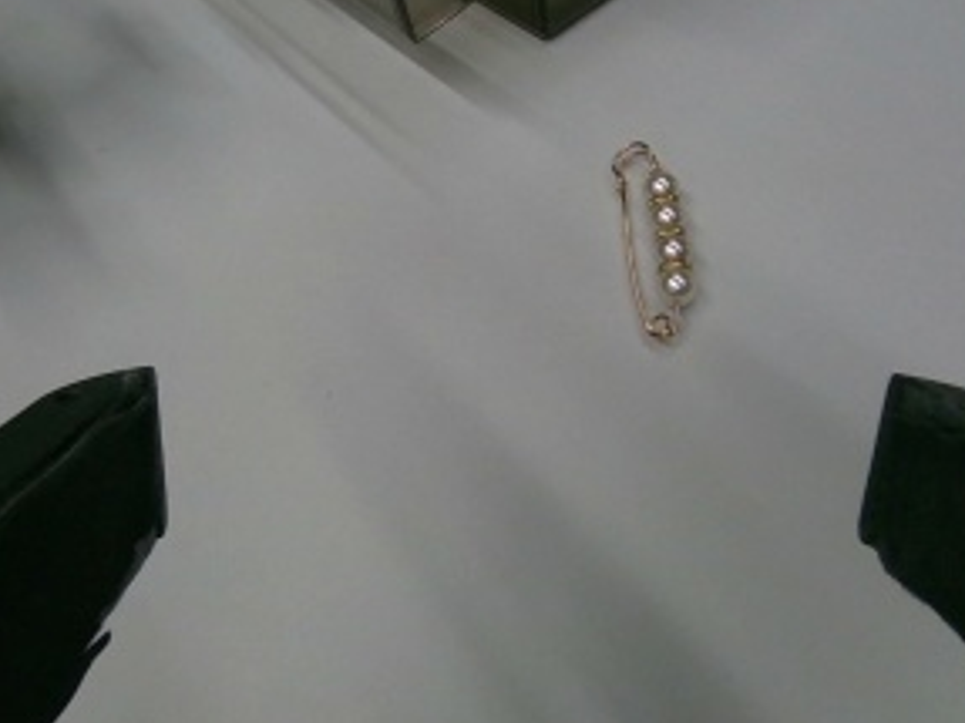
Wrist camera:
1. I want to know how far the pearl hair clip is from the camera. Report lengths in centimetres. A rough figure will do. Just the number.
22
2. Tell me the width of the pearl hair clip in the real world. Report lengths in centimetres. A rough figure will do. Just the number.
2
